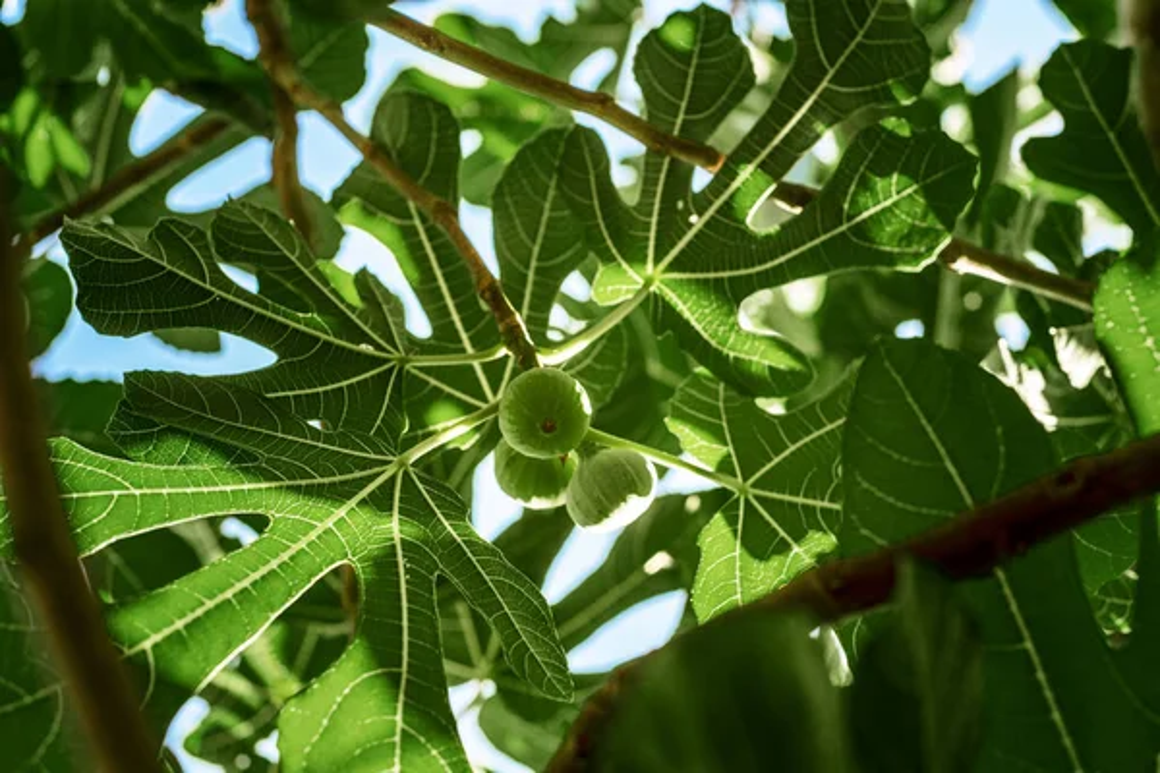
Any idea how wide the unripe fig at [544, 412] is? Answer in a sentence.
Answer: The unripe fig at [544, 412] is roughly 1.3 inches across.
How long is the cluster of figs at [565, 455] in reality? Answer in a sentence.
Answer: The length of the cluster of figs at [565, 455] is about 2.7 inches.
How far apart are the cluster of figs at [565, 455] and the unripe fig at [544, 412] in real space, point to point? Answer in a sentence.
Answer: The distance of the cluster of figs at [565, 455] from the unripe fig at [544, 412] is about 2.1 inches.
